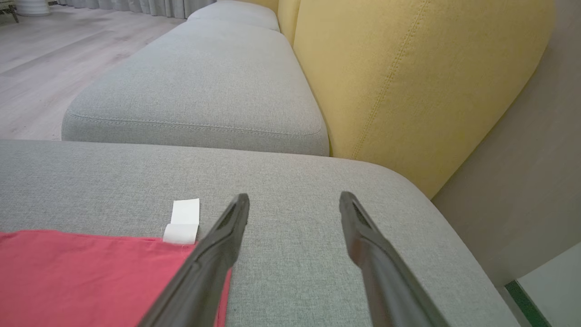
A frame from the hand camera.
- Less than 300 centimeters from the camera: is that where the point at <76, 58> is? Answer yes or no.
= yes
